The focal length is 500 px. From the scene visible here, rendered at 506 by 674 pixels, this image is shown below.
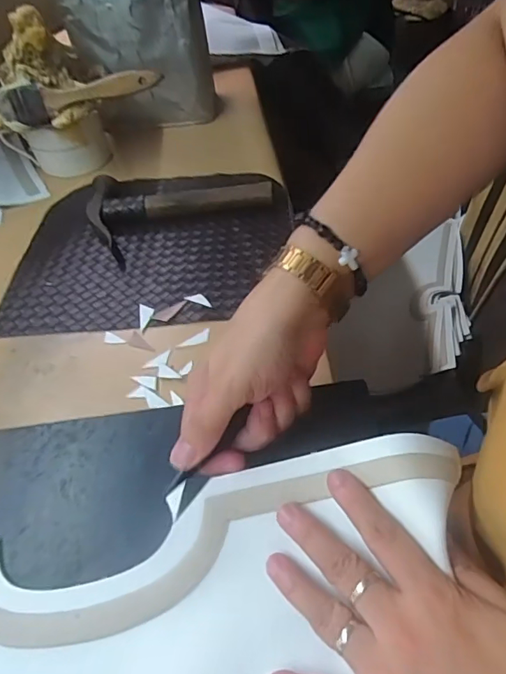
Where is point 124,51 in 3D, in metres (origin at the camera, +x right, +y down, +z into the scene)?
(-0.147, -0.338, 0.620)

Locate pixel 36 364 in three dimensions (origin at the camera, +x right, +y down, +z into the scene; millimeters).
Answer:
(-173, 23, 434)

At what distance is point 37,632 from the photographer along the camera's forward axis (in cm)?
27.2

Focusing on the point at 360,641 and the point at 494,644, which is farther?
the point at 360,641

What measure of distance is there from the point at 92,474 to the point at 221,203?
31.4 centimetres

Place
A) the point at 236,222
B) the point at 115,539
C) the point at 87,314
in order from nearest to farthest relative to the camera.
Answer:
the point at 115,539 → the point at 87,314 → the point at 236,222

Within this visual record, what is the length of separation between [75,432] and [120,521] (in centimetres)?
7.7

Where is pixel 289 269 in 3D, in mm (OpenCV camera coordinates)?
(22, -38, 284)

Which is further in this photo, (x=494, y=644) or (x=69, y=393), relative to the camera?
(x=69, y=393)

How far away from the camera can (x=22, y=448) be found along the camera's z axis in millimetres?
351

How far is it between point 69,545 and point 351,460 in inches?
6.75

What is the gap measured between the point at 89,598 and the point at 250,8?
1.140m

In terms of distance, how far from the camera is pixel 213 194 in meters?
0.536

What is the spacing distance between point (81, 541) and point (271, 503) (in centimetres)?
11.4

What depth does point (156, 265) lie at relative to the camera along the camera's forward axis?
0.498m

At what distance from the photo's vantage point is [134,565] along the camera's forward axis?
0.927 ft

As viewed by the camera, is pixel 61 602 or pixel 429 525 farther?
pixel 61 602

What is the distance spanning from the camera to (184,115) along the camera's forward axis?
2.218ft

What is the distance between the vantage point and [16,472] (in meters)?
0.340

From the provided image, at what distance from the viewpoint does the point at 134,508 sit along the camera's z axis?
0.309 m

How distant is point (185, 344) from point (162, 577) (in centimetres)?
19.8

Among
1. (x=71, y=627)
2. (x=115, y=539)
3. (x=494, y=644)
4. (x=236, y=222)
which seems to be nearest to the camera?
(x=494, y=644)

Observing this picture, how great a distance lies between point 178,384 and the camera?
1.302 ft
